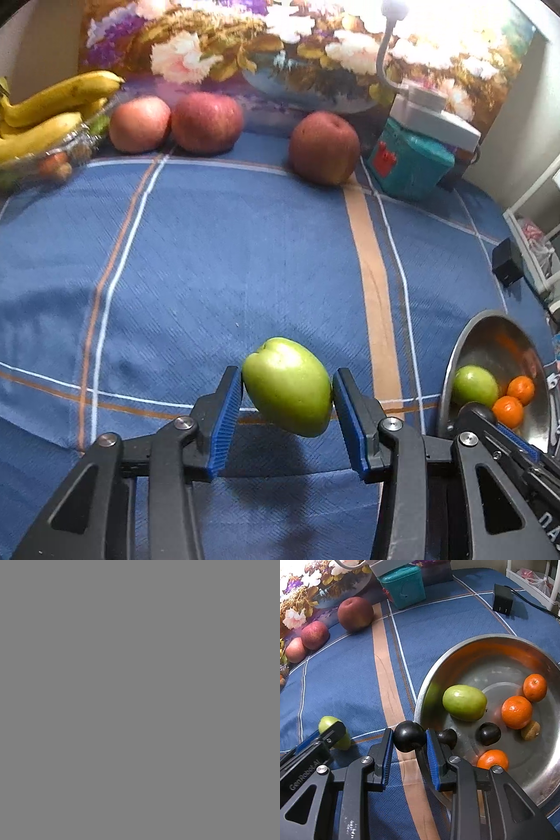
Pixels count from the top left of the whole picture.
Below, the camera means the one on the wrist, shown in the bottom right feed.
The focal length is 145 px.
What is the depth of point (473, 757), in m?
0.15
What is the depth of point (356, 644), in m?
0.26
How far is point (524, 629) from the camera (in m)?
0.18
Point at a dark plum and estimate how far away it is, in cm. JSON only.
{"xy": [409, 735], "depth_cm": 10.9}
